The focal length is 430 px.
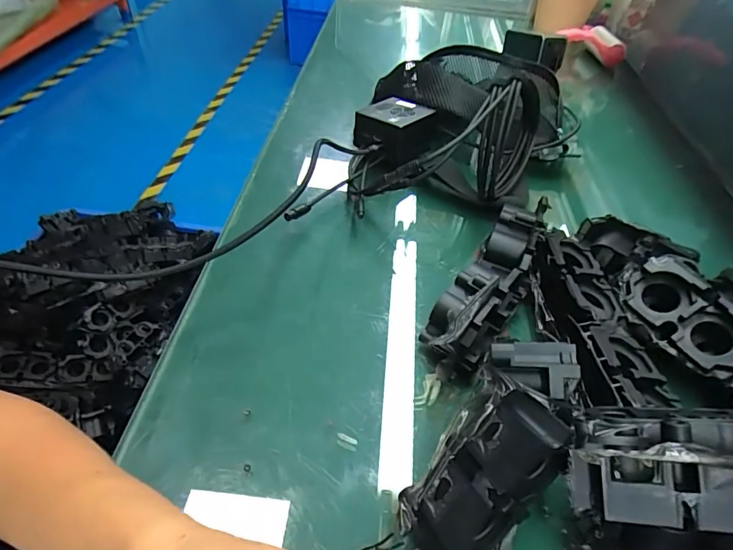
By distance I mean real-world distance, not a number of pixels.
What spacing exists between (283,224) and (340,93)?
0.28m

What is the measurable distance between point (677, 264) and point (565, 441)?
22.3 cm

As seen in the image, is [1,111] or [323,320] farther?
[1,111]

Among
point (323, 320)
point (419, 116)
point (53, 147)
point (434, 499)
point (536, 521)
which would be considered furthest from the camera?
point (53, 147)

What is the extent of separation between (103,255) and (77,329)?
5.66 inches

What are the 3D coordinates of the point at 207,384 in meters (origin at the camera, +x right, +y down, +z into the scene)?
(-0.120, 0.083, 0.328)

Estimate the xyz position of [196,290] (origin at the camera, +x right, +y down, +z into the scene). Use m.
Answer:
(-0.150, 0.014, 0.383)

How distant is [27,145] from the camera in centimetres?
166.6

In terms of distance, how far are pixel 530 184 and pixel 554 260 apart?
0.23 metres

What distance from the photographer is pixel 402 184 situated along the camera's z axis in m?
0.45

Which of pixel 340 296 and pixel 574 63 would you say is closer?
pixel 340 296

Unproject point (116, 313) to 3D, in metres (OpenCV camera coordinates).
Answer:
(-0.475, 0.073, 0.825)

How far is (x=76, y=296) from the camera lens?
78.6 cm

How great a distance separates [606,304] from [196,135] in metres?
1.81

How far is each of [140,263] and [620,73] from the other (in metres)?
1.05

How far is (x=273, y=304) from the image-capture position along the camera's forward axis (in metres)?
0.38

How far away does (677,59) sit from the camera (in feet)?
2.38

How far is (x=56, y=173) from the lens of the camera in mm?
1651

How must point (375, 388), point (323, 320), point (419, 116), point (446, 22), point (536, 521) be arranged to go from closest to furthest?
point (536, 521) < point (375, 388) < point (323, 320) < point (419, 116) < point (446, 22)

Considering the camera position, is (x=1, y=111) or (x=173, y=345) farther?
(x=1, y=111)

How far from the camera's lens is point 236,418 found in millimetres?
311

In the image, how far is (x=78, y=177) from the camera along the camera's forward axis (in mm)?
1673

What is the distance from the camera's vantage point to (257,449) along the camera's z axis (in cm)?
30.1
